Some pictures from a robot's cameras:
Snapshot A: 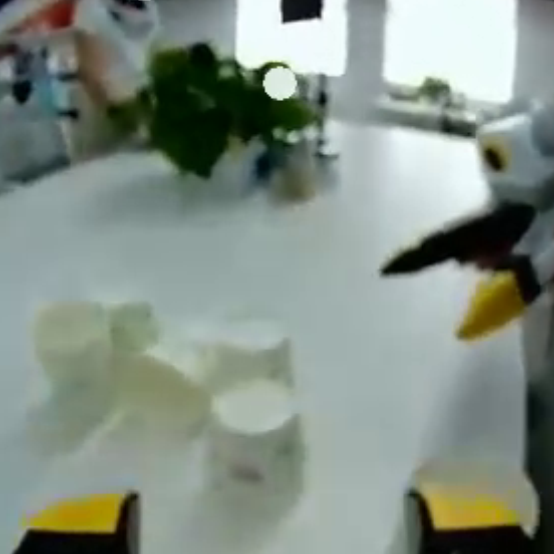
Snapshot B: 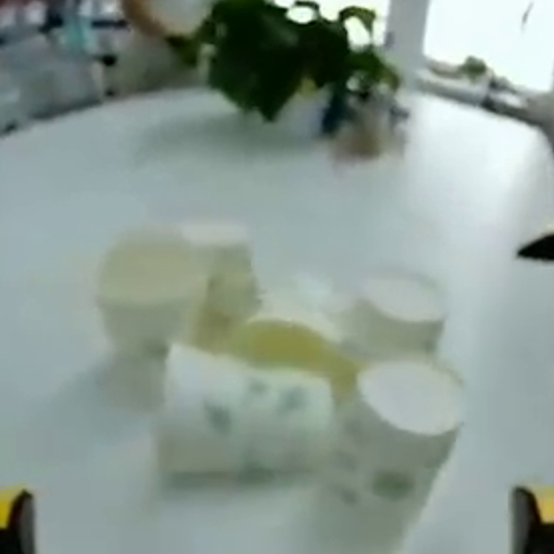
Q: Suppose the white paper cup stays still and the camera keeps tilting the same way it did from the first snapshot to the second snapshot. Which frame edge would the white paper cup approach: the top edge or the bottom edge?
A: The top edge.
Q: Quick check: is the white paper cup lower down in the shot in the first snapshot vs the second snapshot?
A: Yes.
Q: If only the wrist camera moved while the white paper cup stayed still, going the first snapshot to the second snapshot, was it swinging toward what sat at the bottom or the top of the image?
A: The bottom.
